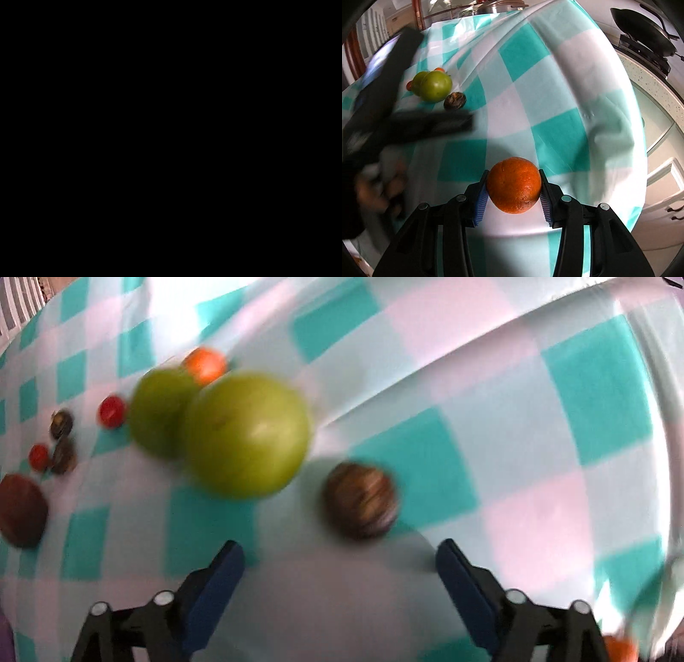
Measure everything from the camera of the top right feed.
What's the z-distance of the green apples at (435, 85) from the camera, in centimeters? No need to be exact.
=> approximately 19 cm
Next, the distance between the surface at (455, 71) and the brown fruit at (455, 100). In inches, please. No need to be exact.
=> approximately 5 in
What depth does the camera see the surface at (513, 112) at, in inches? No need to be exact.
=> approximately 7 in
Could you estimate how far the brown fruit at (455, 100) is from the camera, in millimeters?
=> approximately 193 mm
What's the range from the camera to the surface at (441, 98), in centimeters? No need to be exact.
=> approximately 21 cm
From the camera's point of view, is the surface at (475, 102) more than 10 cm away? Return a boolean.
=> true
